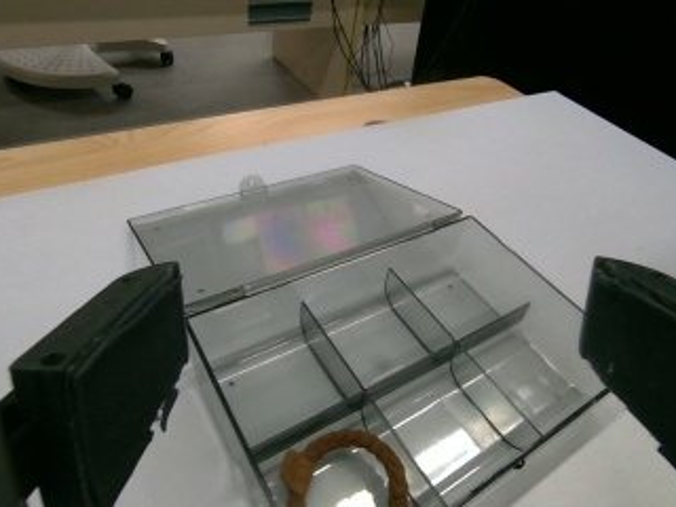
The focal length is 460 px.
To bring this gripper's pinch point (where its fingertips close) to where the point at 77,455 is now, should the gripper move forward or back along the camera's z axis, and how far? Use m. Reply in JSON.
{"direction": "back", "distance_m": 0.054}

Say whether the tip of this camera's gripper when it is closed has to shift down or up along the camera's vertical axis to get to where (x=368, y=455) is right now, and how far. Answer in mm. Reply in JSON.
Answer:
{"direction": "down", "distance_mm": 86}

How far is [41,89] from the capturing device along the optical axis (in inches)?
62.85

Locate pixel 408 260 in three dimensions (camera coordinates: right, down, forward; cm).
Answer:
(4.3, 0.5, 27.7)

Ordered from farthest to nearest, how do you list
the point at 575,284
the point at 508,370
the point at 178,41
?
the point at 178,41 → the point at 575,284 → the point at 508,370

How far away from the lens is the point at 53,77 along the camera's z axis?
1483 mm

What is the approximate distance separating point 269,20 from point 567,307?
4.685 ft

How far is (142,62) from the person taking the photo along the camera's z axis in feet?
6.115

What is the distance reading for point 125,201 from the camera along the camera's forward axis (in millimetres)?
317

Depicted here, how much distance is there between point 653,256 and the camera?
13.94 inches

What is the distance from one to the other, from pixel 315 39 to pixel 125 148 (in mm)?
1549

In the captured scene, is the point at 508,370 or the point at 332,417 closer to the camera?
the point at 332,417

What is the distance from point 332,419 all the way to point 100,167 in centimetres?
29.0

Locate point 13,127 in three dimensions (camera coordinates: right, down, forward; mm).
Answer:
(-1019, -395, 1414)

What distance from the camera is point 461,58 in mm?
1335

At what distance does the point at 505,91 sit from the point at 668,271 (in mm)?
346

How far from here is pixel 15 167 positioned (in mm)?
357

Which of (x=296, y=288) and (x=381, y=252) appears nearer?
(x=296, y=288)

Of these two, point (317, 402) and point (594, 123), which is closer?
point (317, 402)

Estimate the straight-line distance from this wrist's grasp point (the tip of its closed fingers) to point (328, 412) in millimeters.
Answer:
112

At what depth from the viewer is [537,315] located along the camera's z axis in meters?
0.261

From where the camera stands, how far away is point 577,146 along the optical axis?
18.67 inches

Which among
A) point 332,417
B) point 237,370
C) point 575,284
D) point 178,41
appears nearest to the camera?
point 332,417

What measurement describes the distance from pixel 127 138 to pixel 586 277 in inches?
15.53

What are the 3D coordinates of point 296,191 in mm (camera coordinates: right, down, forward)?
(-31, -47, 345)

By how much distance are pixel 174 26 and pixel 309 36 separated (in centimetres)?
64.8

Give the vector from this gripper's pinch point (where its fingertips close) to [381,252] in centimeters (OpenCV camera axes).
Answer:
(1.4, -0.7, 14.5)
